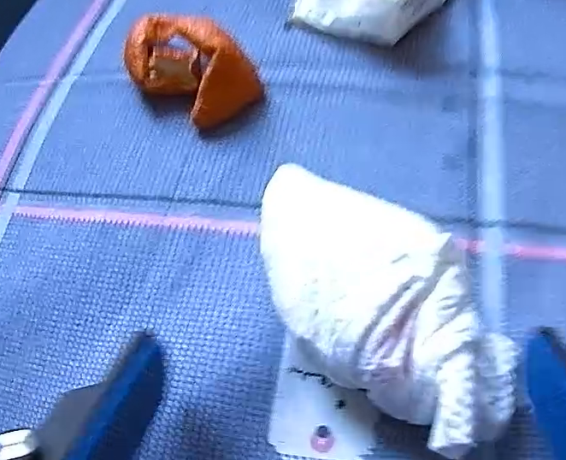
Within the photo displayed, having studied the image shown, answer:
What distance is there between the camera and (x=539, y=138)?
0.158m

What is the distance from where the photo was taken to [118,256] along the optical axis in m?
0.155

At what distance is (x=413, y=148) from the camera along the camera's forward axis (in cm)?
16.1

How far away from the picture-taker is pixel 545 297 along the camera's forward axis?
132 mm

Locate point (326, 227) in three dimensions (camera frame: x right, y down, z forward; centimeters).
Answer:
(1.0, -0.1, 12.5)

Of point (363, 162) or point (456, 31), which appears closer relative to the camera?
point (363, 162)

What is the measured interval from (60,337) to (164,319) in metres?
0.034

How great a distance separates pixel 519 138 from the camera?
0.158 meters

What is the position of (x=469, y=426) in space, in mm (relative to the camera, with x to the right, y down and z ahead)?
(36, 40, 95)

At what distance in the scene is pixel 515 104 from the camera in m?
0.165

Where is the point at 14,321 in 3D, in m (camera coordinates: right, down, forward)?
(-0.084, 0.029, 0.148)

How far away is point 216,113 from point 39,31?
0.117m

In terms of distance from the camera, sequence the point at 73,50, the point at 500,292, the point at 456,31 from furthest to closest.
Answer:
1. the point at 73,50
2. the point at 456,31
3. the point at 500,292

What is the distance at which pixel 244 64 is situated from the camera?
170 millimetres

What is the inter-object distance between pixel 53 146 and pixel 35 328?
0.226 ft

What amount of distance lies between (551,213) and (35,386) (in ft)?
0.529

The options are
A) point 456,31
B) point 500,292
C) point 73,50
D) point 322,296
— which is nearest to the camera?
point 322,296

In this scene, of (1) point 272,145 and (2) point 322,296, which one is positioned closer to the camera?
(2) point 322,296

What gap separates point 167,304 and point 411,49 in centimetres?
12.4

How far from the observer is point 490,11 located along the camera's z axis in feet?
0.620

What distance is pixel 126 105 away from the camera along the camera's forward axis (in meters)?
0.185

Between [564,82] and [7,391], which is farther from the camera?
[564,82]

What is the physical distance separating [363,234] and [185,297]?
0.183 ft
